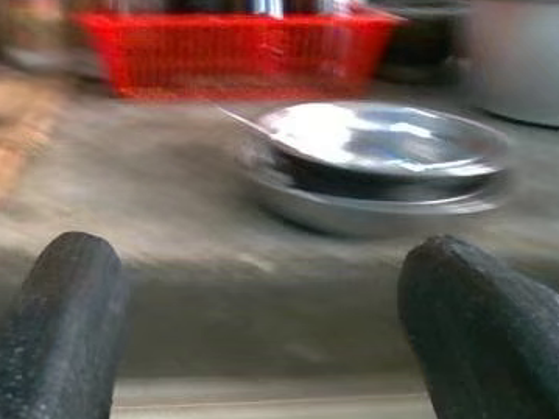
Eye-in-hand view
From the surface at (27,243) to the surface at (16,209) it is 2 in.
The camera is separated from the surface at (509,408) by 3 in.
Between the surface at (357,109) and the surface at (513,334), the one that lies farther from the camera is the surface at (357,109).
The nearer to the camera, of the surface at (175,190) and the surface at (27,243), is the surface at (27,243).
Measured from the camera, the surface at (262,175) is 15 in away.
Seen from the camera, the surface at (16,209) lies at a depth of 14 in.
